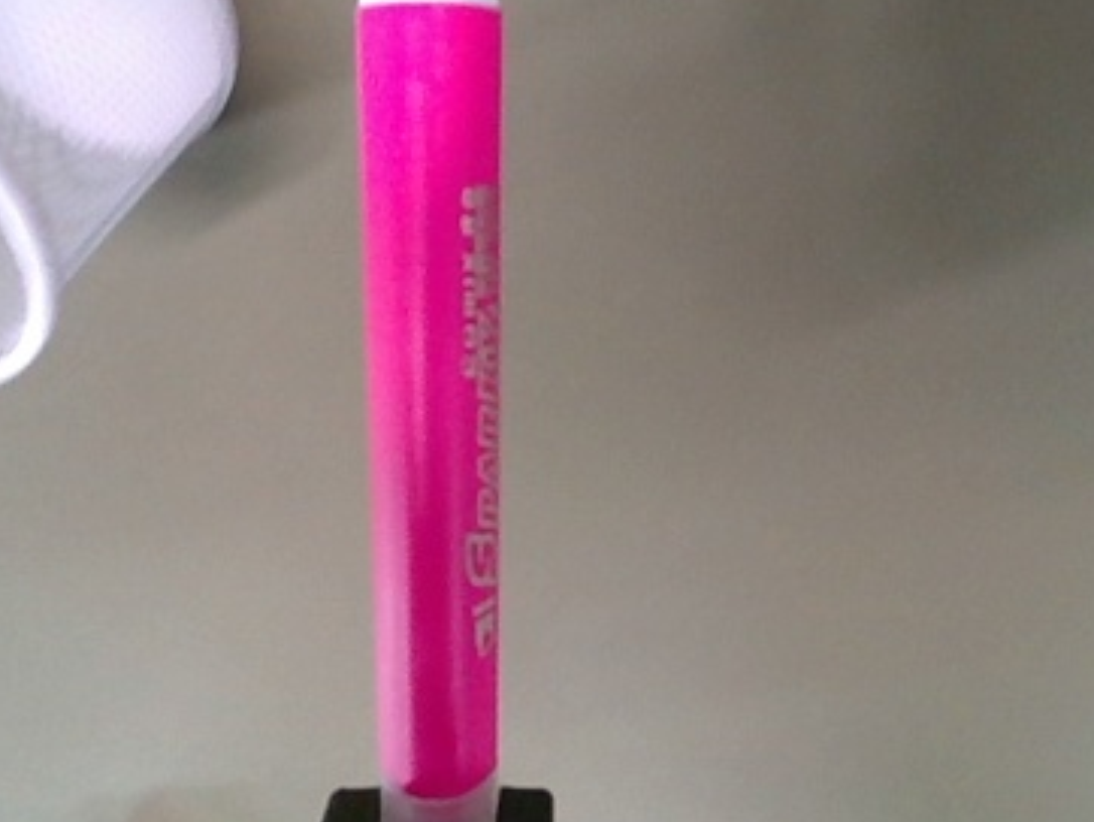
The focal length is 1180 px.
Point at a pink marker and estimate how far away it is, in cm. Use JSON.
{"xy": [430, 22], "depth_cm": 11.2}
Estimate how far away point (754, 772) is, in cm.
46.2
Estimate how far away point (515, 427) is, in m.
0.357
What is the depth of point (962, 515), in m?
0.336
